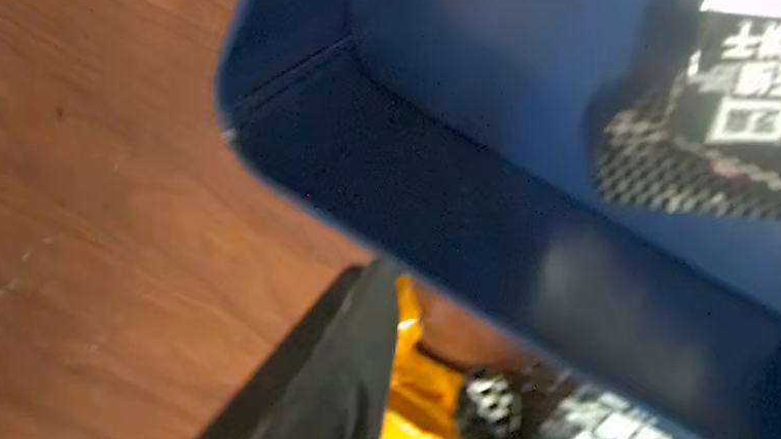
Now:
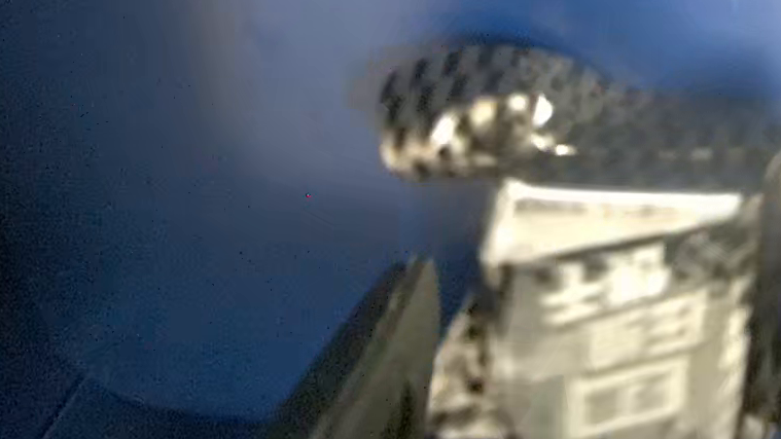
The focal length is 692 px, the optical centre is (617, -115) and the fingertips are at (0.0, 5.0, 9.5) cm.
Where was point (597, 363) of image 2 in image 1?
[741, 90]
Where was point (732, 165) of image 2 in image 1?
out of view
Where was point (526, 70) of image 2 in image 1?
out of view
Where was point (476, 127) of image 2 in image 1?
out of view
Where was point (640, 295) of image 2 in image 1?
[776, 53]
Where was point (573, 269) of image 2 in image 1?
[746, 24]
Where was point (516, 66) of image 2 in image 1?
out of view
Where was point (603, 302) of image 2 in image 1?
[756, 51]
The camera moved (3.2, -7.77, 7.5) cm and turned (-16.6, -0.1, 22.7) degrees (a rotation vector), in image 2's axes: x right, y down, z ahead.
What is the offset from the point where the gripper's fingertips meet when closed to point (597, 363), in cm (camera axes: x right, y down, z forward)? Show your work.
In image 1: (741, 90)
Lens distortion: small
Without the rotation = (741, 90) rotated by (16.6, 0.1, -22.7) degrees = (767, -172)
Shift in y = -172 - 363 = -535 px
Pixels from centre = -172 - (-115) = -57 px
Depth = (focal length * move down - pixels from centre * move ahead) / shift = (692 * (-7.77) - (-57) * 7.5) / (-535) = (-5376.84 - (-427.5)) / (-535) = -4949.34 / (-535) = 9.3 cm
Right of the camera ~ -0.3 cm
Down from the camera ~ 6.0 cm
Offset = (right, down, depth) - fingertips = (-0.3, 6.0, 9.3) - (0.0, 5.0, 9.5) = (-0.3, 1.0, -0.2) cm
Between the fingers? yes
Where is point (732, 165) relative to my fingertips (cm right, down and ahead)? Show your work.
In image 1: out of view, so can't triangulate
Estimated depth ~ 9.0 cm
Right of the camera ~ 1.5 cm
Down from the camera ~ 3.4 cm
Offset = (right, down, depth) - fingertips = (1.5, 3.4, 9.0) - (0.0, 5.0, 9.5) = (1.5, -1.6, -0.5) cm
Between the fingers? maybe
